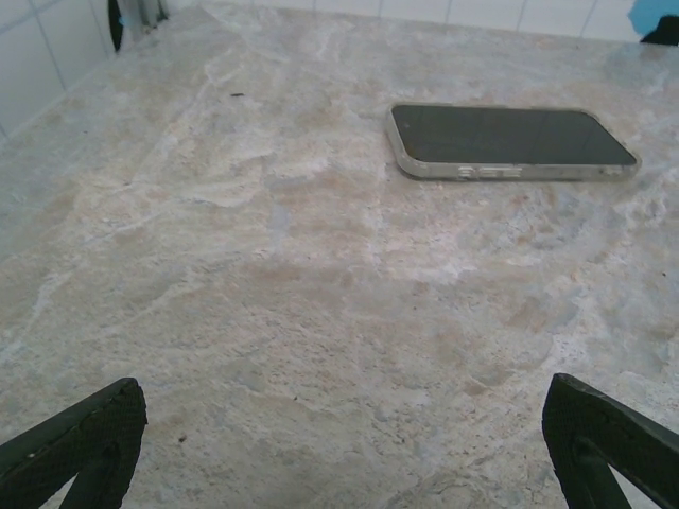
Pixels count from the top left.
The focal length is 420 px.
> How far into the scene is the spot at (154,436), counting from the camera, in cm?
about 13.6 cm
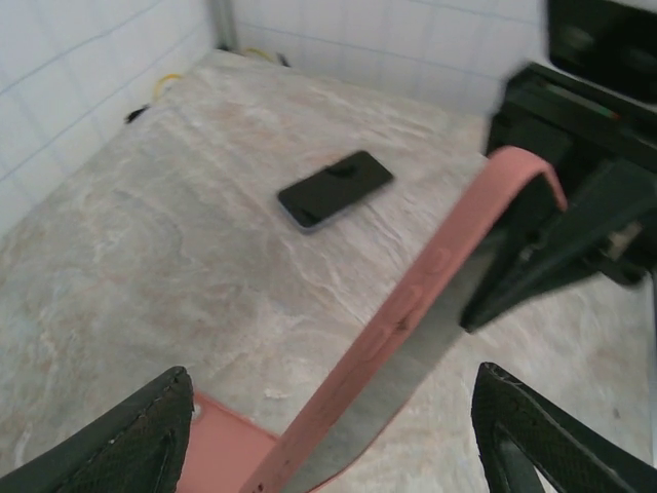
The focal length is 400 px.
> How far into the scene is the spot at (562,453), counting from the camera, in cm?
about 6.1 cm
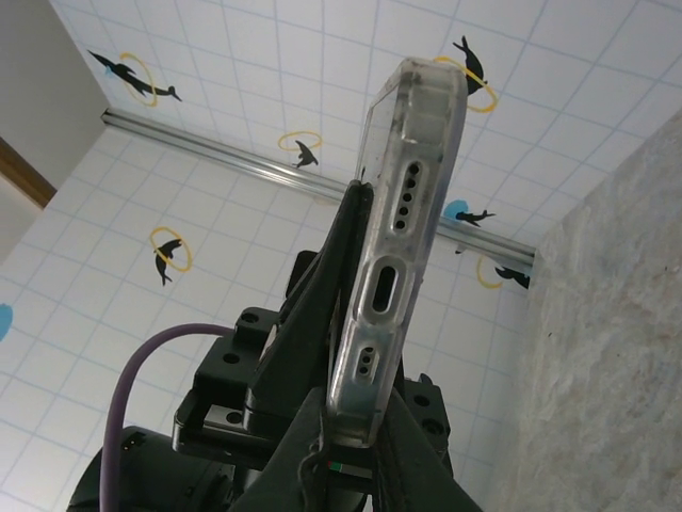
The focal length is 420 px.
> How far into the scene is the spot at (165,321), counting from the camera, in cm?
about 75.6 cm
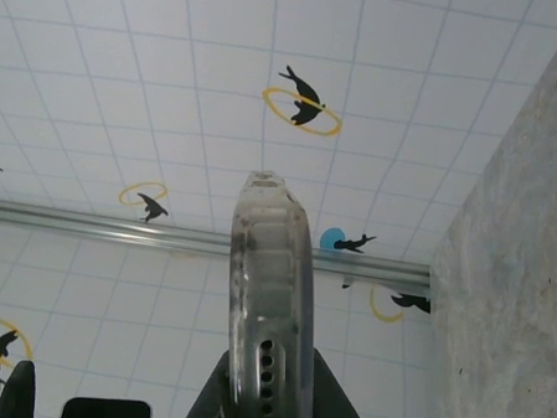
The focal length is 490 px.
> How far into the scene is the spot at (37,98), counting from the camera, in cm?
about 65.3 cm
